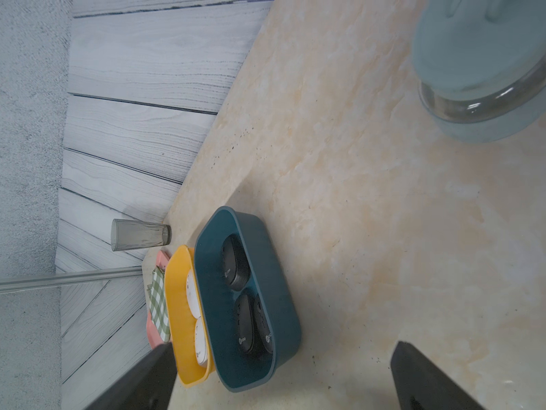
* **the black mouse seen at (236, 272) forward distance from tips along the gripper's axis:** 9.6 inches
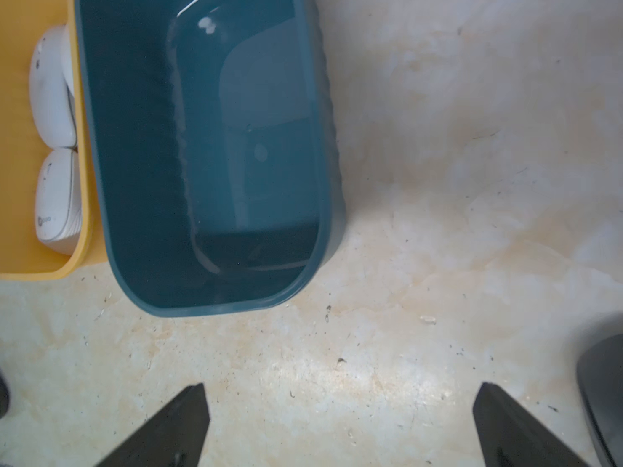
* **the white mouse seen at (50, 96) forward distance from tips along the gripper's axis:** 8.4 inches
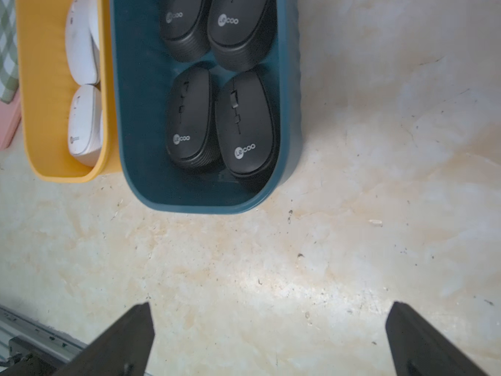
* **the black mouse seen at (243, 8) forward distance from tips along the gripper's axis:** 6.1 inches
